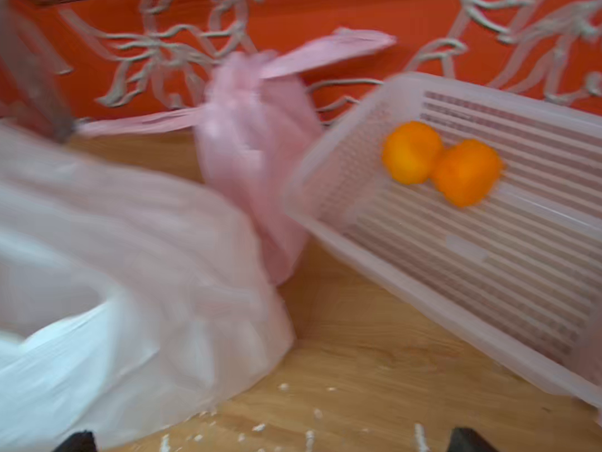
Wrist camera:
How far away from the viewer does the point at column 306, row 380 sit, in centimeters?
~39.7 cm
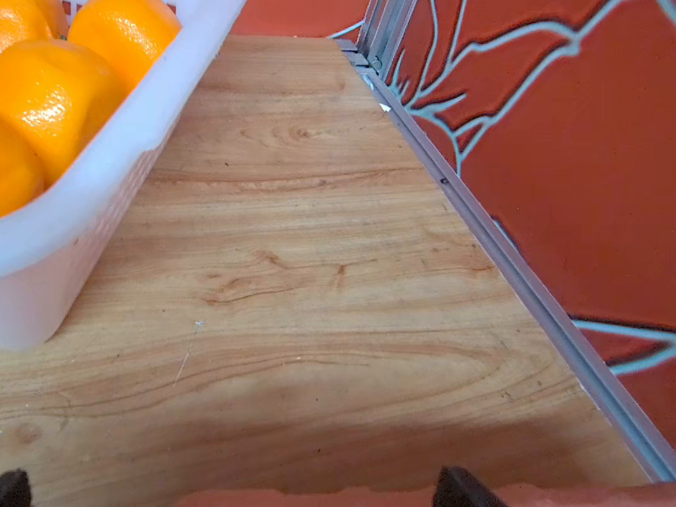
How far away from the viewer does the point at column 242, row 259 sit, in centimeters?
~23.2 cm
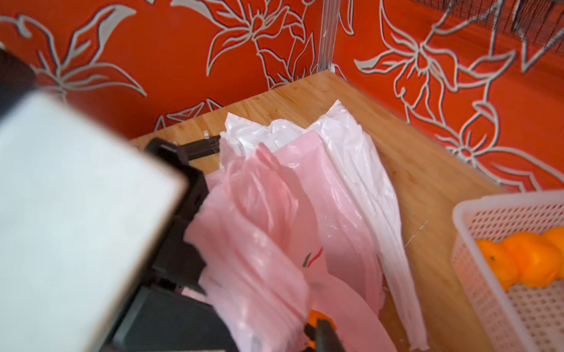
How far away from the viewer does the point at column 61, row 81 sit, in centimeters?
~53.7 cm
